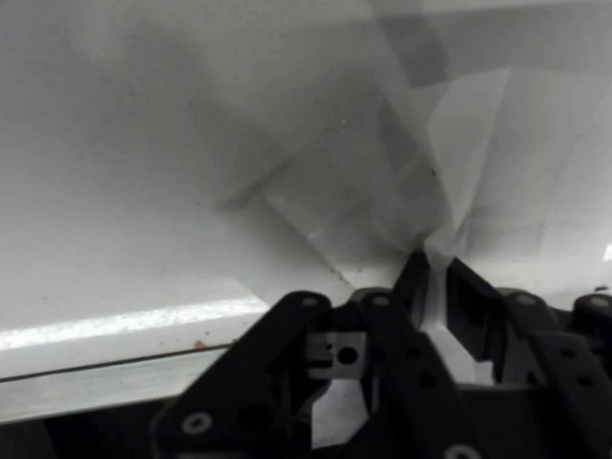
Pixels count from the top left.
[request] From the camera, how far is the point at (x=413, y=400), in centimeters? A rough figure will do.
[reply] 8
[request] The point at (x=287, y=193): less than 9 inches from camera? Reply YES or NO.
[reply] YES
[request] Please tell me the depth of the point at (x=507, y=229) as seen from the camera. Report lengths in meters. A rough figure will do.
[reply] 0.16
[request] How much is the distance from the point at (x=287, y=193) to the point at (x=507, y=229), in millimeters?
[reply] 80
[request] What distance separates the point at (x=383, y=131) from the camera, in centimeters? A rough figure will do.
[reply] 15
